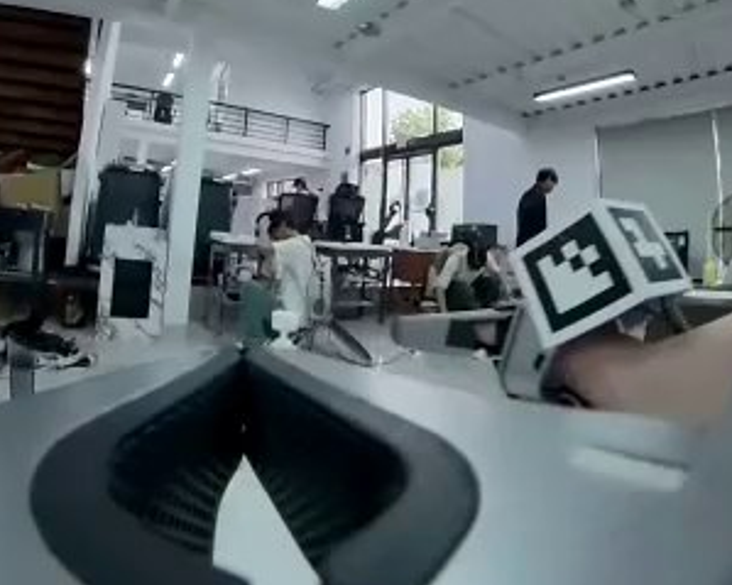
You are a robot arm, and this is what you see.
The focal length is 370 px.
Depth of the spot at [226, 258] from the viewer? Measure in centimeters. Around 311 centimeters.
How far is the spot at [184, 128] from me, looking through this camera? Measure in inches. It's roughly 100 inches from the lens.
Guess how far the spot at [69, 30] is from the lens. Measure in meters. Estimated at 2.06 meters.
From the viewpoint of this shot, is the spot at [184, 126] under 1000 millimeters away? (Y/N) N.
